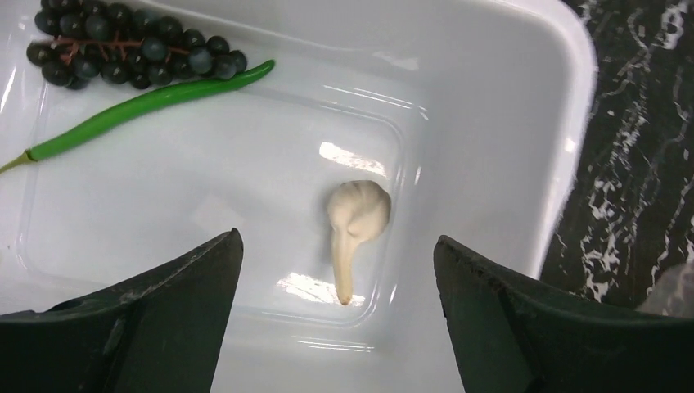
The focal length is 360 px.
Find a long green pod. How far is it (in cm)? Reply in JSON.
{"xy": [179, 93], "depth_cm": 28.8}
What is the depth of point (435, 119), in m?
0.320
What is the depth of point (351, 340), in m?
0.337
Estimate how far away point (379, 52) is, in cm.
27.3
